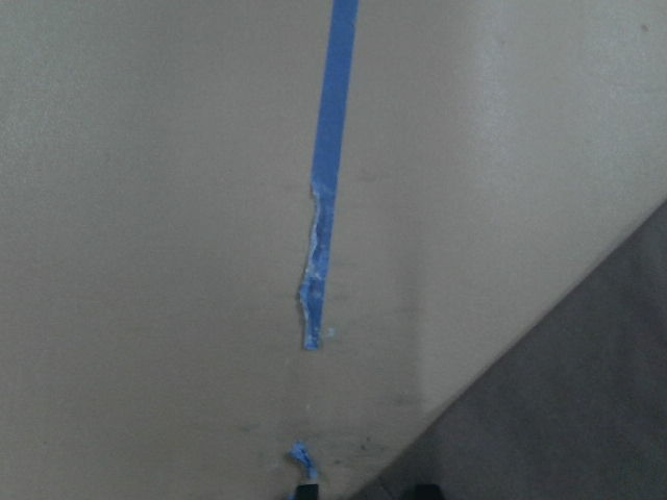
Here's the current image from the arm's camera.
What's the depth to the surface at 363,456?
[a] 37.0 cm
[b] 16.0 cm
[c] 24.4 cm
[d] 10.5 cm
b
how far away is the surface at 46,344 from the camera in this shot
[a] 42.6 cm
[b] 10.3 cm
[c] 26.5 cm
[d] 16.5 cm
d
For the log: distance between the surface at 363,456 and the surface at 508,79?
[a] 64.9 cm
[b] 7.2 cm
[c] 15.0 cm
[d] 31.2 cm
c
What's the distance between the surface at 163,275 and the surface at 298,236?
[a] 3.0 cm
[b] 4.9 cm
b
What's the camera's distance to the surface at 163,275?
[a] 17.1 cm
[b] 7.9 cm
a
What is the distance between the camera and the surface at 508,79?
[a] 90.8 cm
[b] 18.9 cm
[c] 41.4 cm
[d] 8.6 cm
b
